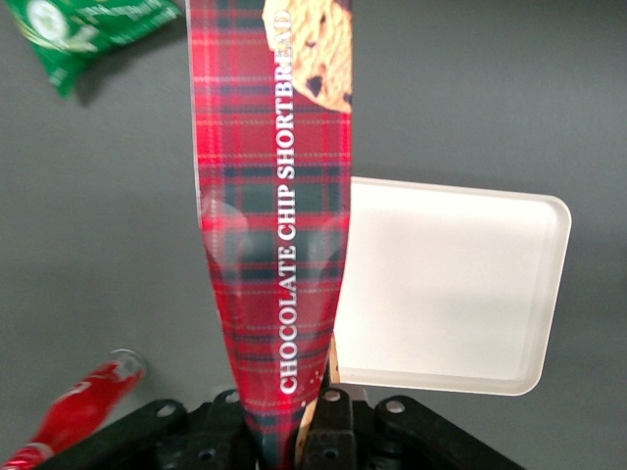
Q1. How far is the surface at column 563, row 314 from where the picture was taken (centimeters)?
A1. It's 49.8 centimeters away.

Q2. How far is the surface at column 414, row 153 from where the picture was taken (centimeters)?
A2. It's 46.4 centimeters away.

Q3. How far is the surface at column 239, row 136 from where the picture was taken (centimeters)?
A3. It's 7.6 centimeters away.

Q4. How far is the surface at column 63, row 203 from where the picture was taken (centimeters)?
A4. It's 46.8 centimeters away.

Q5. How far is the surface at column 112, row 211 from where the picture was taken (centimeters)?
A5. It's 47.1 centimeters away.

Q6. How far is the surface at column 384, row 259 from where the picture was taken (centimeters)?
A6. It's 48.5 centimeters away.

